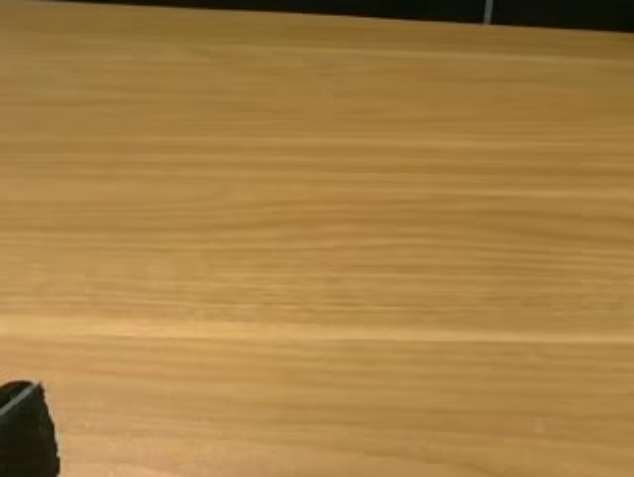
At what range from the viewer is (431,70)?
516 millimetres

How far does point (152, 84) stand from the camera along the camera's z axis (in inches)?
19.22

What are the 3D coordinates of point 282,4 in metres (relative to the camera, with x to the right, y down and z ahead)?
(-0.034, -0.223, 0.712)

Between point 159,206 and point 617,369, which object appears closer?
point 617,369

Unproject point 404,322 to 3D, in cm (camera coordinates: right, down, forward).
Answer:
(3.7, 3.5, 32.0)

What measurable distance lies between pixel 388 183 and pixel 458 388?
143mm

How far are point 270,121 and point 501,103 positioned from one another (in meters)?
0.150

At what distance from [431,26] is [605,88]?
0.493 ft

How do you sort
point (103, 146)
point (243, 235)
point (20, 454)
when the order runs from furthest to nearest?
point (103, 146), point (243, 235), point (20, 454)

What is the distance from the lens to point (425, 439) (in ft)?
0.897

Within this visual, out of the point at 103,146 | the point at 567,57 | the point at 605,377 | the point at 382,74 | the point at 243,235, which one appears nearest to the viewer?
the point at 605,377

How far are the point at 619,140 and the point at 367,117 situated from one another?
0.509 feet

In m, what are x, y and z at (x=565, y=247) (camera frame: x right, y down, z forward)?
(0.120, 0.005, 0.360)

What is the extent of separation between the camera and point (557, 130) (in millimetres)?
453

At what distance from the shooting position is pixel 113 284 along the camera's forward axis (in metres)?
0.338

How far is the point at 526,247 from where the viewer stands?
36.0 centimetres

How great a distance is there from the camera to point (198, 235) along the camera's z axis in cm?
36.5

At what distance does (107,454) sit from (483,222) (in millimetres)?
201

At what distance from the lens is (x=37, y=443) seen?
0.276ft

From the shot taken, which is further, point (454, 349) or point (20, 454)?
point (454, 349)

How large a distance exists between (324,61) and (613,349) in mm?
298

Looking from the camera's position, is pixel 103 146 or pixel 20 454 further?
pixel 103 146

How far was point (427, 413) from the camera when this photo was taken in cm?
28.2
